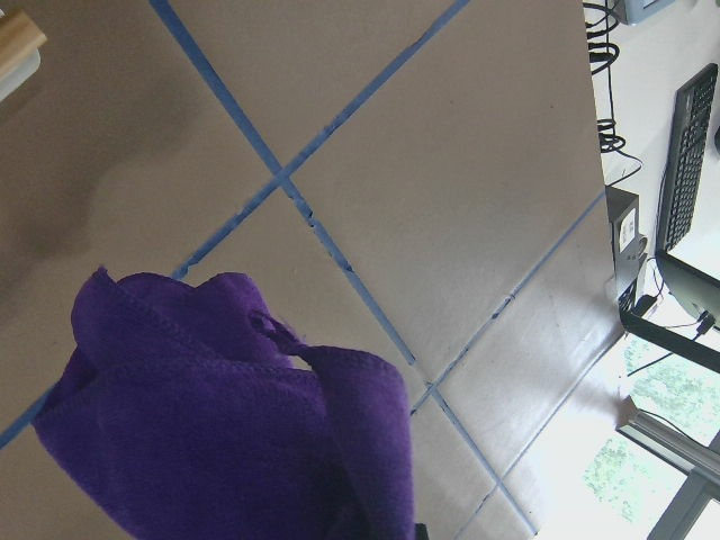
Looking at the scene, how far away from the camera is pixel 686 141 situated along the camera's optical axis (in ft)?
3.652

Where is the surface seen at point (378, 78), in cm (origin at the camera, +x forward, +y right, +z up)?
(44.8, 1.5, 16.7)

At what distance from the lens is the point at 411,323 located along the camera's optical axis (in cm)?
61.8

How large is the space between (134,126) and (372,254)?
259 millimetres

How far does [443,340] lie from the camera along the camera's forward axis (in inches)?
26.61

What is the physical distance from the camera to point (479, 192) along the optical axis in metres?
0.600

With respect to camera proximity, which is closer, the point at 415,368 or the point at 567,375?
the point at 415,368

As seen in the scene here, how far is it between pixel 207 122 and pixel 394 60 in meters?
0.177

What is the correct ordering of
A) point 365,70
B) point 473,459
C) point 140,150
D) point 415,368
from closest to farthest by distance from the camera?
point 140,150 → point 365,70 → point 415,368 → point 473,459

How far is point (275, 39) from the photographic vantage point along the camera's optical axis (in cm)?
37.8

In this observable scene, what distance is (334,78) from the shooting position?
0.421 metres

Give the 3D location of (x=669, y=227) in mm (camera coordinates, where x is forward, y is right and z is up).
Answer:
(1251, 741, 109)

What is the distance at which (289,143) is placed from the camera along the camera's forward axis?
1.377ft

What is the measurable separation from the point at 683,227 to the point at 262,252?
1242 millimetres

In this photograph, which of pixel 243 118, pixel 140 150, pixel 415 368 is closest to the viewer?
pixel 140 150

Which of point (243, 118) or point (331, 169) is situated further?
point (331, 169)

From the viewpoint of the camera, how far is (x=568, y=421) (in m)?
1.099

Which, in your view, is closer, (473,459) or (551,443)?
(473,459)

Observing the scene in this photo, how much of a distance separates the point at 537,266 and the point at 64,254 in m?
0.605

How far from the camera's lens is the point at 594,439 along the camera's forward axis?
1.268 metres

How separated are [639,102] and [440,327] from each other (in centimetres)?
63.3

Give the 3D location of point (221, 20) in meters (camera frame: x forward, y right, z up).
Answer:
(0.350, -0.093, 0.169)

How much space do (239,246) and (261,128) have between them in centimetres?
9.6
